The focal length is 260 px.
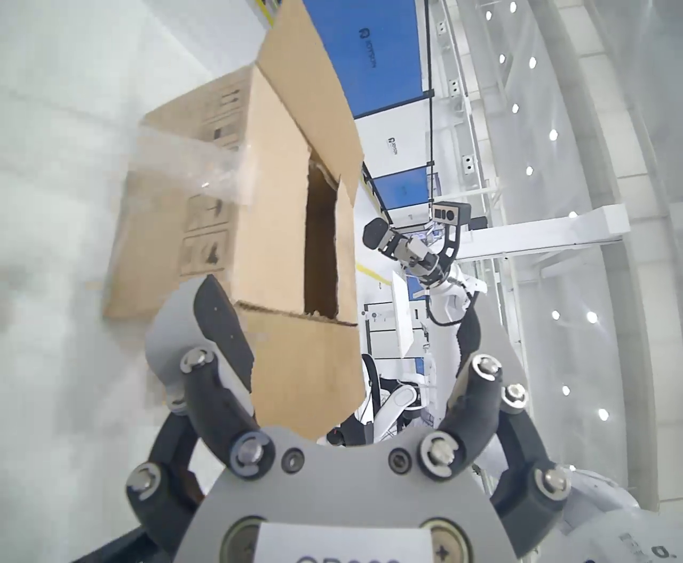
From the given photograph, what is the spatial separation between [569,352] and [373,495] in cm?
927.5

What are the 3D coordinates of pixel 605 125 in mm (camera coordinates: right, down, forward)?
(5984, -3642, 5311)

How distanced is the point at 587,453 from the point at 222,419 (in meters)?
9.844

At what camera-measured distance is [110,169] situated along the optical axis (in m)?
0.250

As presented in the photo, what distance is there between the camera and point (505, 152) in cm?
734.5

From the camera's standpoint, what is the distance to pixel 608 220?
5.321 metres

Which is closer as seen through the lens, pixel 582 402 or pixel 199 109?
pixel 199 109

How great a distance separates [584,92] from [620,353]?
661.2cm

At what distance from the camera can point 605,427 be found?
6.049 metres

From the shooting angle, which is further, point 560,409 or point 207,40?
point 560,409

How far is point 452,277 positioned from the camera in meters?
0.473

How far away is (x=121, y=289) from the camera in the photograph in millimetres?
223

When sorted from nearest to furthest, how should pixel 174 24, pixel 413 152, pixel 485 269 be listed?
pixel 174 24 < pixel 413 152 < pixel 485 269

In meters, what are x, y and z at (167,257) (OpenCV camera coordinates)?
(-0.152, -0.020, 0.209)

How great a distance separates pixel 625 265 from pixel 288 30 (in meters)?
8.656

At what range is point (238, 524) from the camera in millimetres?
50

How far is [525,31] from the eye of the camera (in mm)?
6340

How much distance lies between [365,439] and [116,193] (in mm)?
1991

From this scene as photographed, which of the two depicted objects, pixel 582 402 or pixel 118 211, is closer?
pixel 118 211

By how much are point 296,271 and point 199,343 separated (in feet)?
0.628

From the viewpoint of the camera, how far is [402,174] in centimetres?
415.3

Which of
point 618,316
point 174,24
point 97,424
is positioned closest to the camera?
point 97,424

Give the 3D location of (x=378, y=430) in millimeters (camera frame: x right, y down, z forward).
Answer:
(241, 1174, 1973)
